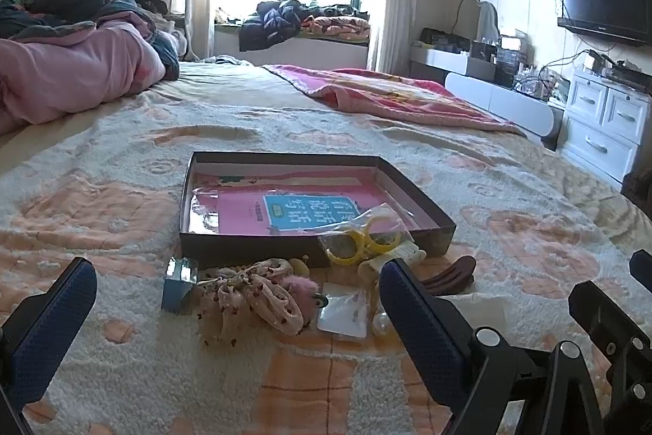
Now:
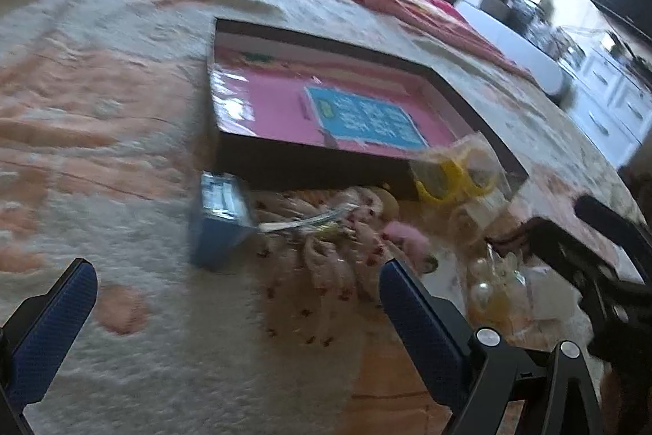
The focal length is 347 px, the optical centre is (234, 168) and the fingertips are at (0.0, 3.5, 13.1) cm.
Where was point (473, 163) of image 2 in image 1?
[375, 228]
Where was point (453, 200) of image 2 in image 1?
[358, 258]
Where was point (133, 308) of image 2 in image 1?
[125, 330]
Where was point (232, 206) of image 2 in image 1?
[184, 273]
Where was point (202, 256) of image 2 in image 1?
[167, 303]
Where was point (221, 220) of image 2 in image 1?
[175, 280]
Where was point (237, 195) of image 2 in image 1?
[187, 268]
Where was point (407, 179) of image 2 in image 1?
[319, 250]
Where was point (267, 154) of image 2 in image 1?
[212, 245]
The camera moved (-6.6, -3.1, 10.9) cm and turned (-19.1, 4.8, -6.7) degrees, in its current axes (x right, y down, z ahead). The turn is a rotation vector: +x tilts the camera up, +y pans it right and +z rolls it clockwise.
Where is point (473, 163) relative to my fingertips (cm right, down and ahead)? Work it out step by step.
In image 1: (375, 228)
Lens distortion: too large to triangulate
Estimated depth ≈ 20.6 cm
Right of the camera ≈ 17.1 cm
Down from the camera ≈ -0.4 cm
Offset = (right, down, depth) - fingertips = (17.1, -0.4, 20.6) - (0.0, 3.5, 13.1) = (17.1, -3.9, 7.5) cm
Between the fingers? no
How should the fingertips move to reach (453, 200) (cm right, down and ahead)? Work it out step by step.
In image 1: (358, 258)
Lens distortion: too large to triangulate
Estimated depth ≈ 20.0 cm
Right of the camera ≈ 14.8 cm
Down from the camera ≈ 2.1 cm
Offset = (right, down, depth) - fingertips = (14.8, 2.1, 20.0) - (0.0, 3.5, 13.1) = (14.8, -1.4, 6.9) cm
Between the fingers? no
